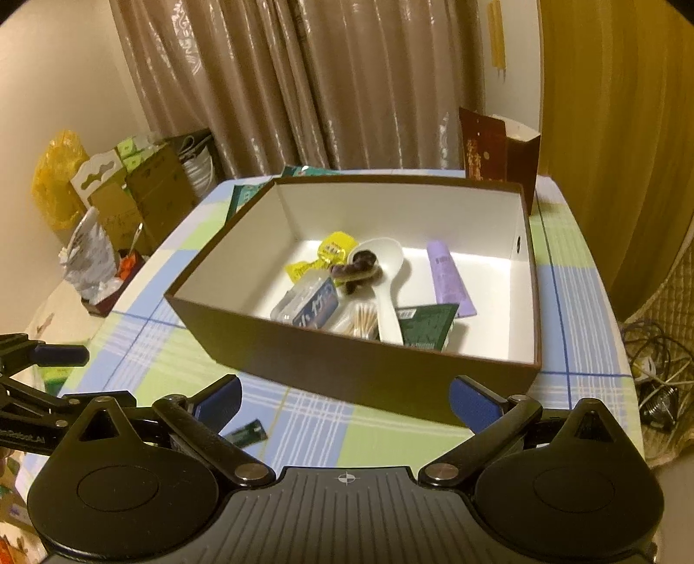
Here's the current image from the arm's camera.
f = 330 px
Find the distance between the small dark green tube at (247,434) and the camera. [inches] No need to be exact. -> Somewhere near 12 in.
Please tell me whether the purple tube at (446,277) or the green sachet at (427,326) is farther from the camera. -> The purple tube, I'd say.
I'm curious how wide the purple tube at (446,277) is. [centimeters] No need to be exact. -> roughly 4 cm
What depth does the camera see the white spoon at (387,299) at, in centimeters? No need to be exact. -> Estimated at 36 cm.
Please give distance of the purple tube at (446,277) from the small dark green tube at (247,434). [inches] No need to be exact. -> Somewhere around 11 in.
